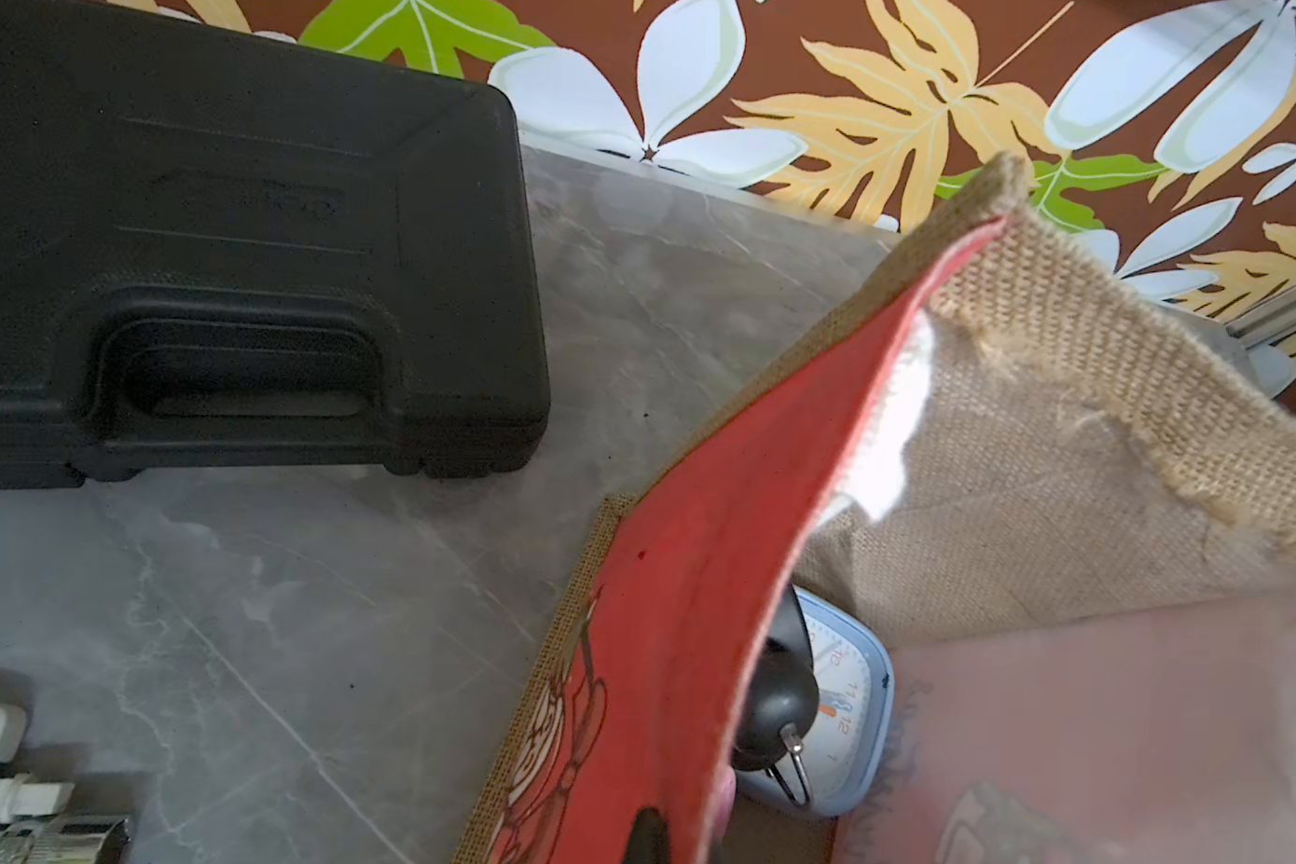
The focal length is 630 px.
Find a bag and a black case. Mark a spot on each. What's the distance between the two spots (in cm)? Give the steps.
Bag: at (1204, 832), depth: about 19.5 cm
Black case: at (184, 250), depth: about 23.8 cm
Gap in the image plane: about 39.8 cm
Depth gap = 23.8 - 19.5 = 4.3 cm
Distance = sqrt(gap in the image plane^2 + depth gap^2) = sqrt(39.8^2 + 4.3^2) = 40.0 cm
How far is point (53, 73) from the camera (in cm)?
24.4
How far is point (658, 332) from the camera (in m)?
0.394
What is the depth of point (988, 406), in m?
0.167
